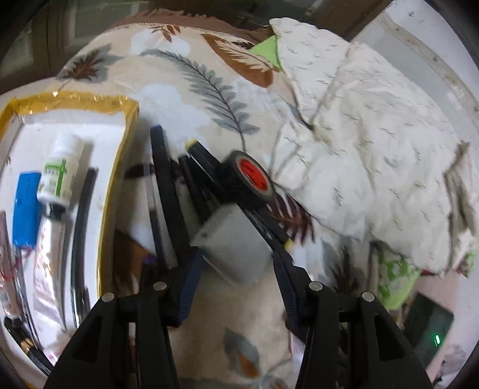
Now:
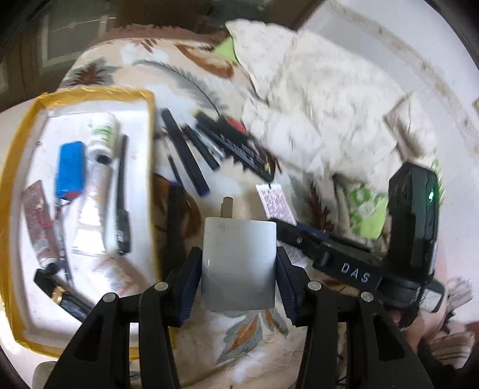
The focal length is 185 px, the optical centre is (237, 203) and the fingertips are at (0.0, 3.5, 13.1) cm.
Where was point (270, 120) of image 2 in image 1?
[313, 161]
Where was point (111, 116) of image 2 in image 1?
[73, 140]
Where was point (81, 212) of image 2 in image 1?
[35, 277]
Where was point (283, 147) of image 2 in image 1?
[325, 204]
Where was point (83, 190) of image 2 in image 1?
[36, 248]
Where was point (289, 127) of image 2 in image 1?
[338, 175]
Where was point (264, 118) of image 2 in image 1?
[305, 157]
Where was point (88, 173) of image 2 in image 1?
[38, 228]
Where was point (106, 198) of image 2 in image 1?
[61, 265]
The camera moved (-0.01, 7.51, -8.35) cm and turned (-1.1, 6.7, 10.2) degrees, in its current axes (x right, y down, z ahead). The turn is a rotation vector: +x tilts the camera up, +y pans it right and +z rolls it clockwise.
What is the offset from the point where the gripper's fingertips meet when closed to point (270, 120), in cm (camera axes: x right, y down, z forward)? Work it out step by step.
In image 1: (313, 161)
Lens distortion: too large to triangulate
Depth by eye ≈ 28.0 cm
Right of the camera ≈ 5.4 cm
Down from the camera ≈ -13.6 cm
From the fingertips = (right, down, depth) − fingertips = (5.4, -13.6, 28.0) − (0.0, 3.5, 13.1) = (5.4, -17.1, 14.9) cm
Would closing now pinch that exact spot? no
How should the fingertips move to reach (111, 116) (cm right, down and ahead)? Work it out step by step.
In image 1: (73, 140)
Lens distortion: too large to triangulate
Depth by eye ≈ 16.6 cm
Right of the camera ≈ -15.2 cm
Down from the camera ≈ -10.4 cm
From the fingertips = (right, down, depth) − fingertips = (-15.2, -10.4, 16.6) − (0.0, 3.5, 13.1) = (-15.2, -13.9, 3.5) cm
Would closing now pinch that exact spot? no
